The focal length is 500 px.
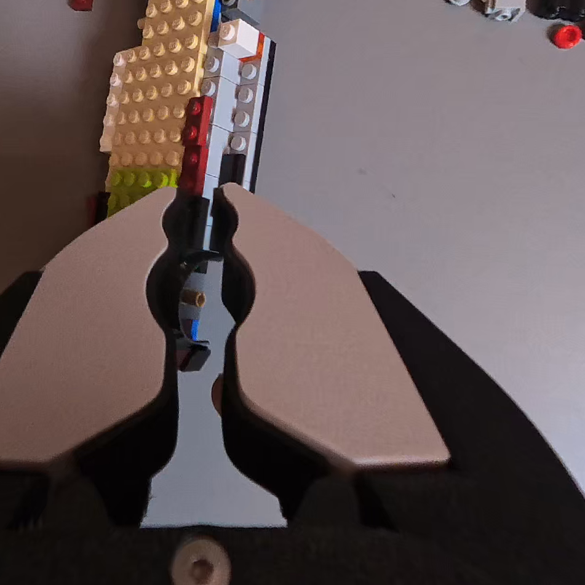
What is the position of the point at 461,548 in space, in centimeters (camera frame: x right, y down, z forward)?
(1.7, 2.7, 6.4)

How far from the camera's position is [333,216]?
195 mm

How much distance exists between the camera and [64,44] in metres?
0.191

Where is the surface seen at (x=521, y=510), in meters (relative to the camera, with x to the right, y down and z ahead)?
(0.025, 0.024, 0.069)

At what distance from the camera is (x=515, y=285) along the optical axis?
0.196 meters

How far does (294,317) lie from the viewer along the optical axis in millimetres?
88

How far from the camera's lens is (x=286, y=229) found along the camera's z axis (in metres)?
0.108

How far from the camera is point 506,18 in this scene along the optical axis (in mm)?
187

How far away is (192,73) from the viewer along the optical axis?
152 millimetres

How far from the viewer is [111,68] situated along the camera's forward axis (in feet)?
0.630

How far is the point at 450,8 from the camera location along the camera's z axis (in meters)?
0.190
